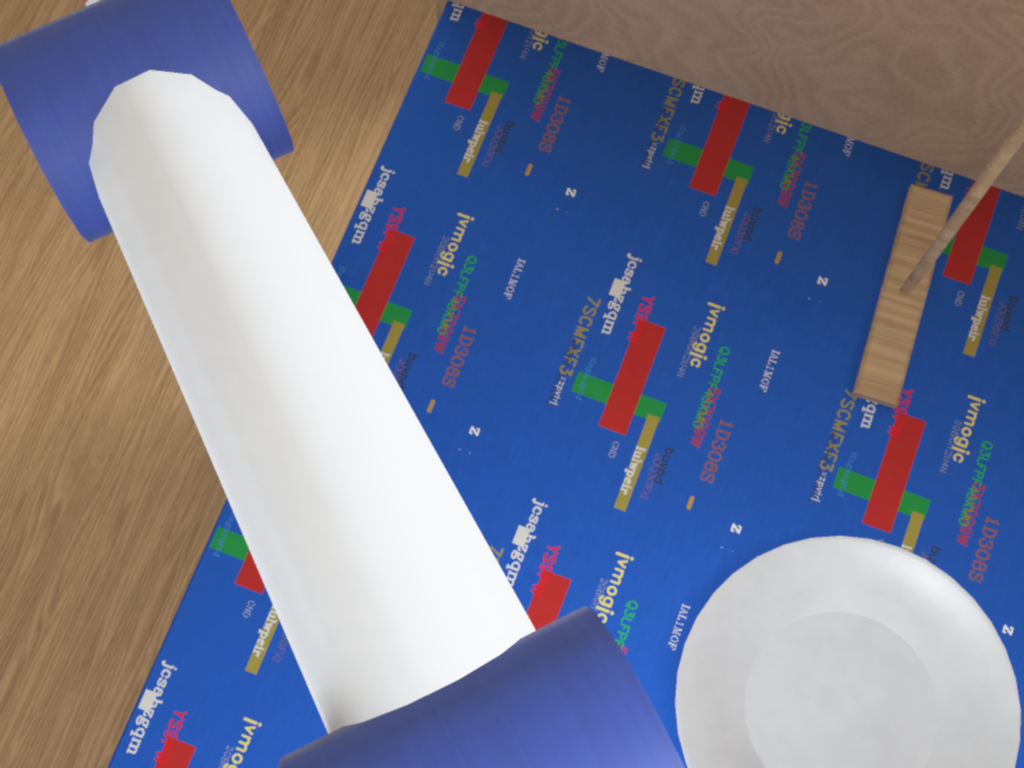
Tell me how far into the scene the spot at pixel (862, 13) sits, measured from the camera. -> 37.1 inches
Depth estimate for the spot at pixel (400, 368), please. -> 41.2 inches
How far is the spot at pixel (611, 729) from where the picture was taken? -> 16.6 inches
